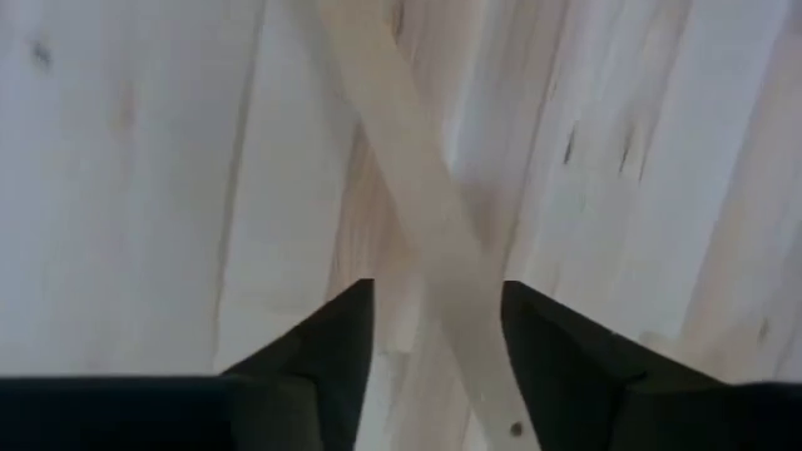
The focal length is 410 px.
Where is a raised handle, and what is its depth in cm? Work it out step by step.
Location: (414, 201)
Edges: (404, 234), (467, 209)
Apparent size = √((467 - 404)² + (234 - 209)²) = 68 px
True size ≈ 3.0 cm
Distance = focal length · true size / apparent size = 410 · 3.0 / 68 = 18.1 cm
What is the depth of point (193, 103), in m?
0.164
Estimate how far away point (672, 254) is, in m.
0.195
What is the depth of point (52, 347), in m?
0.174
